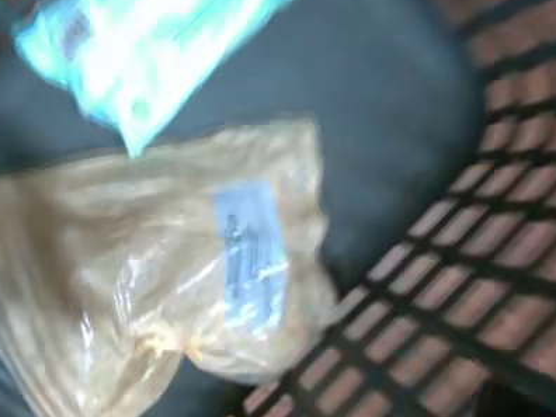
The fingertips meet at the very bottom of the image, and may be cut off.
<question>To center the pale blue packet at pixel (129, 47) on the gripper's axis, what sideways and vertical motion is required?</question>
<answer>Left 4.8 cm, up 6.1 cm.</answer>
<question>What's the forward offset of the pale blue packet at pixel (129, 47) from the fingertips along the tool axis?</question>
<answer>Around 17.7 cm.</answer>
